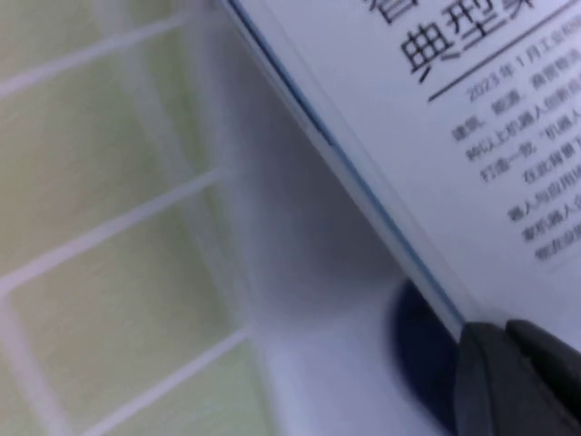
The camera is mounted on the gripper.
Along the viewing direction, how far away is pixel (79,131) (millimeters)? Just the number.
180

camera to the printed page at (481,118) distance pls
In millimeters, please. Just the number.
107

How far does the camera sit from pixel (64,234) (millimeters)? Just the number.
174

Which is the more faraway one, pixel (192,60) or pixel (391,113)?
pixel (192,60)

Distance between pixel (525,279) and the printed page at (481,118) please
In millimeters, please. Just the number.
33

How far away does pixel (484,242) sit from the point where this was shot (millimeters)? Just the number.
110

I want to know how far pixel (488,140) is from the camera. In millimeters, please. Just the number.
108

